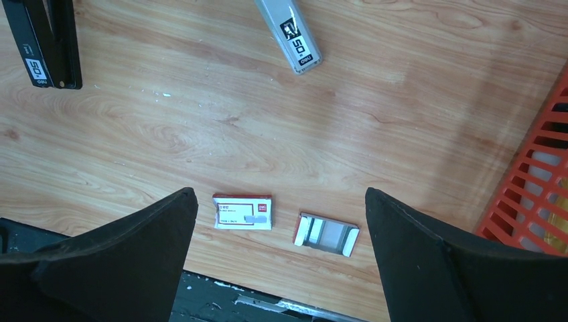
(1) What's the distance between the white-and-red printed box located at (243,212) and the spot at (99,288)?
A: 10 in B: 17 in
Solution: A
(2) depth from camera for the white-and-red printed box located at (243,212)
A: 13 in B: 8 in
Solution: A
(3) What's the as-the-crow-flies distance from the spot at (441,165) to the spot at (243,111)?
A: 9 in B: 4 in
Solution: A
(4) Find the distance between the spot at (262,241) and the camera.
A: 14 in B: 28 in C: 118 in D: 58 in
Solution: A
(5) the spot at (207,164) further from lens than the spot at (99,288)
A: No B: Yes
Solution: B
